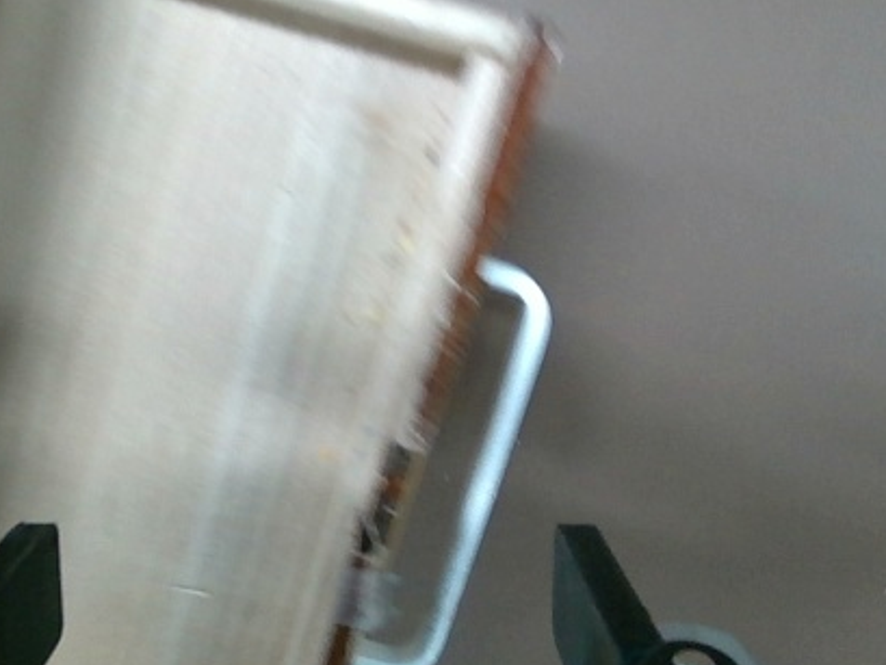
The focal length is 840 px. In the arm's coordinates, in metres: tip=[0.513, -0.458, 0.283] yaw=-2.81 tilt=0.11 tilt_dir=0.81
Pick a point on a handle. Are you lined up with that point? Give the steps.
Handle: pixel (399, 663)
Going straight down, the gripper lands at: (376, 330)
Gap right in the image: about 0.008 m
Gap up in the image: about -0.123 m
Image right, in the arm's axes = (cos(yaw), sin(yaw)) = (cos(-2.81), sin(-2.81)) = (-0.946, -0.326)
Image up, in the arm's axes = (-sin(yaw), cos(yaw)) = (0.326, -0.946)
Move = gap right * image right + gap up * image up = 0.008 * (-0.946, -0.326) + (-0.123) * (0.326, -0.946) = (-0.048, 0.114) m
New position = tip + move = (0.513, -0.458) + (-0.048, 0.114) = (0.465, -0.344) m
Distance to move = sqrt((-0.048)^2 + 0.114^2) = 0.124 m
Lined up (within 0.02 m)? 0.124 >= 0.02, so no
